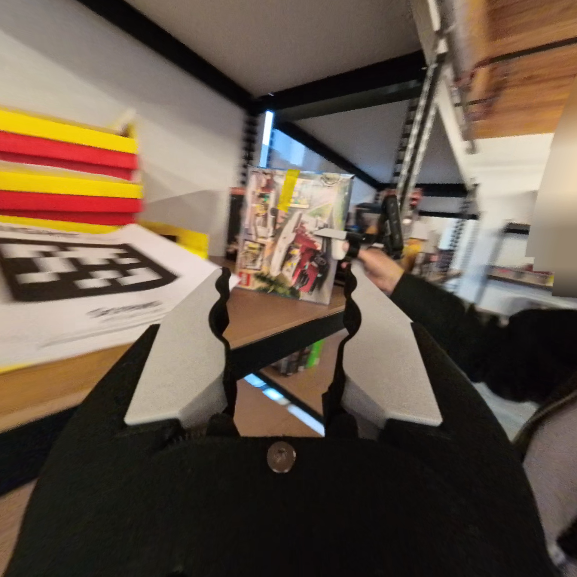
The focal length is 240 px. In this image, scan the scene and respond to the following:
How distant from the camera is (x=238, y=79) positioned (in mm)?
792

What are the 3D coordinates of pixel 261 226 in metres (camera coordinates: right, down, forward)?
(-0.059, -0.134, 0.525)

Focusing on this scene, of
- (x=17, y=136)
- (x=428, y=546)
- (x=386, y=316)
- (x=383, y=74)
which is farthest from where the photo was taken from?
(x=383, y=74)

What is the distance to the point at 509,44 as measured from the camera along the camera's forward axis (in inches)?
96.15

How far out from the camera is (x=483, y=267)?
3375 millimetres

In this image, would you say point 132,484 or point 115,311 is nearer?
point 132,484

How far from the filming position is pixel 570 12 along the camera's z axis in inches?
81.10

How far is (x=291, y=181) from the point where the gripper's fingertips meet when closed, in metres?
0.40

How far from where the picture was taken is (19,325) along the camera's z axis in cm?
17.4

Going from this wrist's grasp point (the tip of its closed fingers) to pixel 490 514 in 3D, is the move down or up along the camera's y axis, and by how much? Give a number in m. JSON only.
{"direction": "down", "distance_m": 0.057}

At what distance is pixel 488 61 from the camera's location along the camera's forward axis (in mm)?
2168

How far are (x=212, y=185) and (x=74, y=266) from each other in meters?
0.71

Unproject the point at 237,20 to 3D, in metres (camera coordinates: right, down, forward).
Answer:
(-0.115, -0.607, 0.549)

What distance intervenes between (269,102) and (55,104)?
600 mm

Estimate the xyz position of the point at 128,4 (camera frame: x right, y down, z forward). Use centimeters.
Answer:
(-37.4, -66.3, 56.5)

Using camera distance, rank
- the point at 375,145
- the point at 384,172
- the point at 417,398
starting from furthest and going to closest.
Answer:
1. the point at 384,172
2. the point at 375,145
3. the point at 417,398

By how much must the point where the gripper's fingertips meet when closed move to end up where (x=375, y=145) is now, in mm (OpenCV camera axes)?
(410, -657, 987)

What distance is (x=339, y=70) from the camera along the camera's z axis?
2.153ft

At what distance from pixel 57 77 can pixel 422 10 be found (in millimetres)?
768

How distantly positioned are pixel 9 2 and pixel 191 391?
2.906 ft

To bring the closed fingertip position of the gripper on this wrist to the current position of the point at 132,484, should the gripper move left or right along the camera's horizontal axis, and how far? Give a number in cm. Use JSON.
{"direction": "left", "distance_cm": 2.9}

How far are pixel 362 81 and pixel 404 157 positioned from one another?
250mm

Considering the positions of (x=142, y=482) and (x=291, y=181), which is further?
(x=291, y=181)

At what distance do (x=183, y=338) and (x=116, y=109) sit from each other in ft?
2.77

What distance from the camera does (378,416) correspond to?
63 mm

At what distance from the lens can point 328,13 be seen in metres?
0.48

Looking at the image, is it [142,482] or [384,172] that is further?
[384,172]
